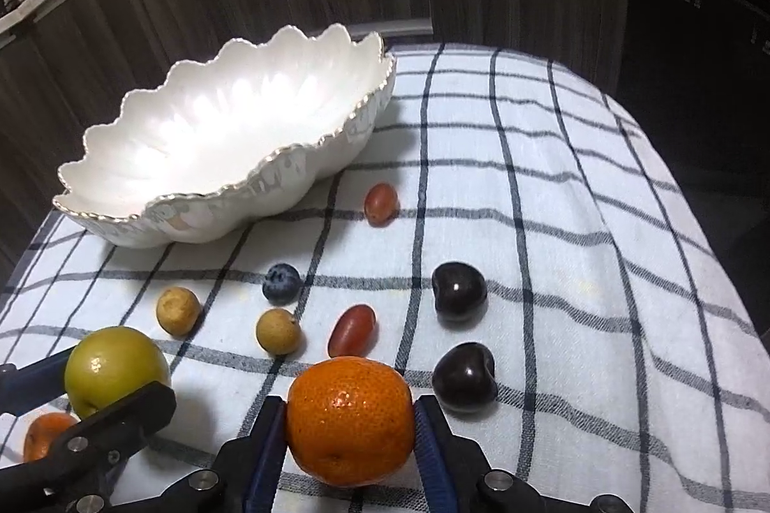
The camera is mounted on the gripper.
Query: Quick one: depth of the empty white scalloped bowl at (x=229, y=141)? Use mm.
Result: About 326 millimetres.
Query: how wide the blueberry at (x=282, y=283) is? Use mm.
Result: About 22 millimetres.
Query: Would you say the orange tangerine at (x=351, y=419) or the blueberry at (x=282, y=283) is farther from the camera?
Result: The blueberry.
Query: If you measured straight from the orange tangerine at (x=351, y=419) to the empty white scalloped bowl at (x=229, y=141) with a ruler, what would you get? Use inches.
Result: About 11.9 inches.
